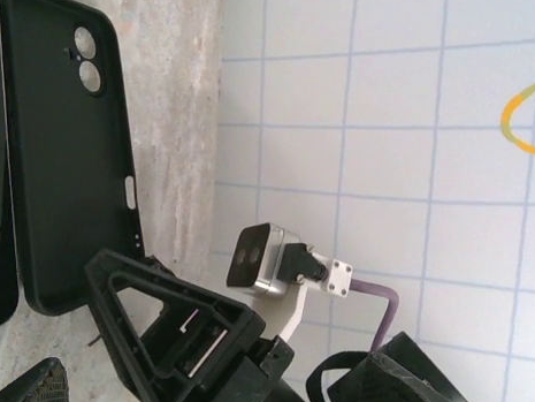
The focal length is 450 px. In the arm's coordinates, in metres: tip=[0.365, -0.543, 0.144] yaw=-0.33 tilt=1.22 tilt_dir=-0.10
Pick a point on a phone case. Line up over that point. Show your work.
Phone case: at (73, 168)
Going straight down, the gripper lands: left of the image
Gap right in the image ≈ 0.119 m
Gap up in the image ≈ 0.025 m
Image right, in the arm's axes = (cos(yaw), sin(yaw)) = (cos(-0.33), sin(-0.33)) = (0.946, -0.324)
Image up, in the arm's axes = (-sin(yaw), cos(yaw)) = (0.324, 0.946)
Move = gap right × image right + gap up × image up = 0.119 × (0.946, -0.324) + 0.025 × (0.324, 0.946) = (0.121, -0.015) m
New position = tip + move = (0.365, -0.543) + (0.121, -0.015) = (0.486, -0.558) m
Distance to move = √(0.121² + (-0.015)²) = 0.122 m
Lined up already (within 0.02 m)? 0.122 ≥ 0.02, so no
